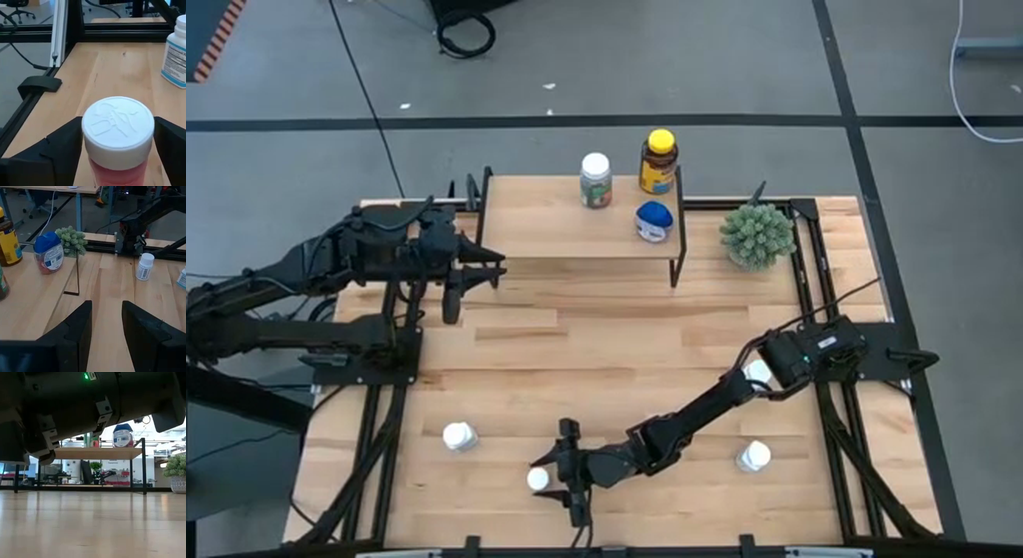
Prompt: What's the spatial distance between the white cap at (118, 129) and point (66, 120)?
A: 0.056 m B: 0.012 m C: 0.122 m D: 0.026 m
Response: C: 0.122 m

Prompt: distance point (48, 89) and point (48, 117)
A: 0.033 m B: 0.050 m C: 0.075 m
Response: B: 0.050 m

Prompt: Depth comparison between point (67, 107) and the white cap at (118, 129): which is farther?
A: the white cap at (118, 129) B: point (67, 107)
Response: B: point (67, 107)

